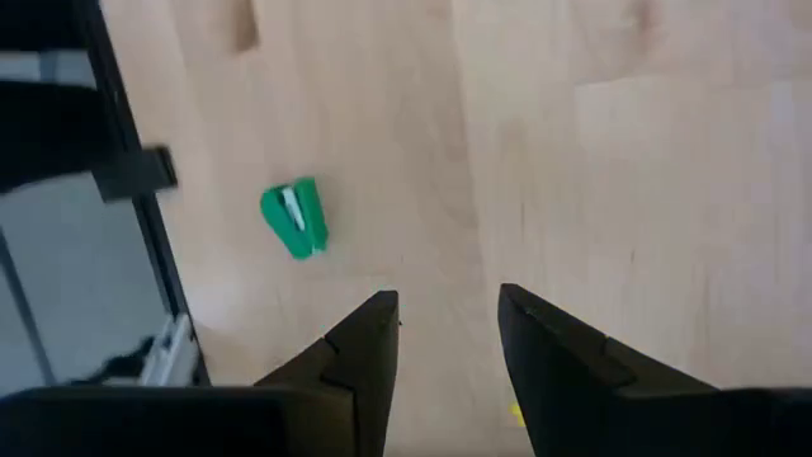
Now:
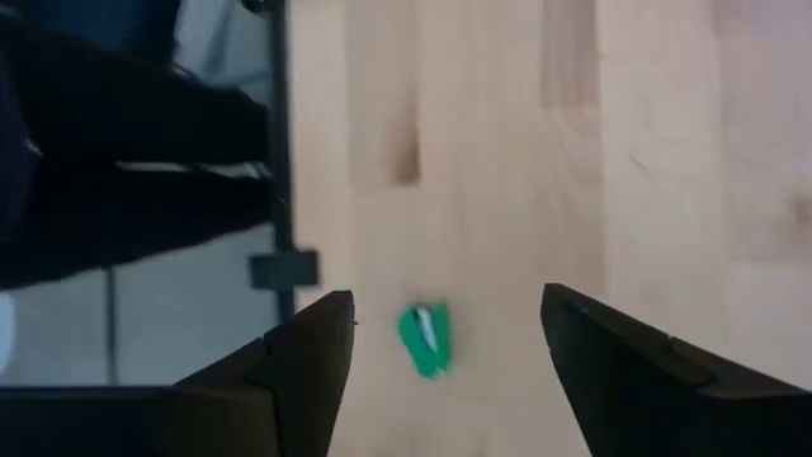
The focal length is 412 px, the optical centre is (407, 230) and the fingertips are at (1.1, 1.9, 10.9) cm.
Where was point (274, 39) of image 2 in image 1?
out of view
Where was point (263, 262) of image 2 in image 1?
[108, 170]
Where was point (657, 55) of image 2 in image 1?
out of view
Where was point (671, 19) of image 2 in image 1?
out of view
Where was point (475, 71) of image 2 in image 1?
out of view
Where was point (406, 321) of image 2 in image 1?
[270, 204]
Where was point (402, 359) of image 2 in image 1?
[274, 244]
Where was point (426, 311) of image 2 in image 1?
[291, 190]
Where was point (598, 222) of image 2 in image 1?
[452, 69]
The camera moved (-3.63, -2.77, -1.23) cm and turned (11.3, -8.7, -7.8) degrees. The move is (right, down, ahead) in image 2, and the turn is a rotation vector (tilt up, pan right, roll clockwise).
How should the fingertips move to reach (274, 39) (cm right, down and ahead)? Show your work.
Match in image 1: out of view, so can't triangulate
Estimated depth ~ 27.8 cm
Right of the camera = (x - centre x) * depth / focal length = (274 - 407) * 27.8 / 412 = -9.0 cm
Down from the camera = (y - centre y) * depth / focal length = (39 - 230) * 27.8 / 412 = -12.9 cm
Offset = (right, down, depth) - fingertips = (-9.0, -12.9, 27.8) - (1.1, 1.9, 10.9) = (-10.1, -14.8, 16.9) cm
Between the fingers? no
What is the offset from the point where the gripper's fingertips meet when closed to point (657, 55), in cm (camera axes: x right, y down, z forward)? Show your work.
Match in image 1: out of view, so can't triangulate
Estimated depth ~ 17.9 cm
Right of the camera ~ 11.0 cm
Down from the camera ~ -7.7 cm
Offset = (right, down, depth) - fingertips = (11.0, -7.7, 17.9) - (1.1, 1.9, 10.9) = (9.9, -9.6, 7.0) cm
Between the fingers? no
